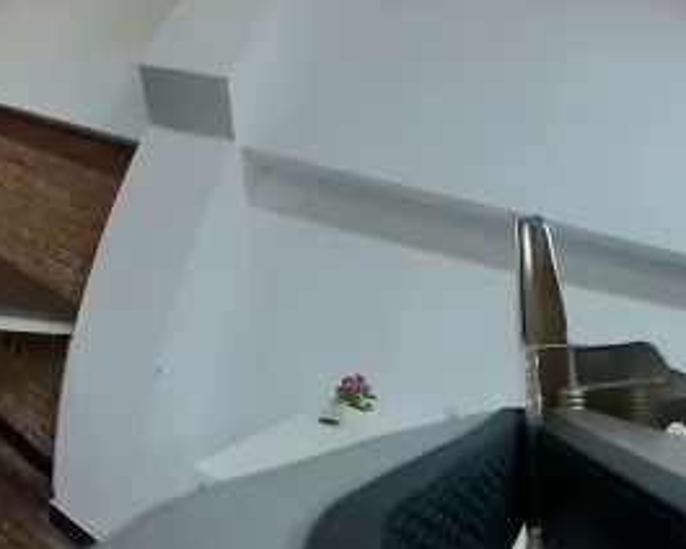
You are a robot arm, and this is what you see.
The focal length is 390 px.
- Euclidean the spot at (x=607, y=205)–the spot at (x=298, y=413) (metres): 1.176
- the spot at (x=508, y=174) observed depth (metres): 1.073
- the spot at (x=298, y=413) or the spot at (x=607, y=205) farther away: spot at (x=298, y=413)
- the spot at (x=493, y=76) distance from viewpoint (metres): 1.139
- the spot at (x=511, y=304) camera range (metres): 1.176
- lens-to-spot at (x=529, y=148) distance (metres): 1.066
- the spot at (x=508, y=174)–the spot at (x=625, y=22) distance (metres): 0.862
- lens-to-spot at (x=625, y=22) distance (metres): 1.027
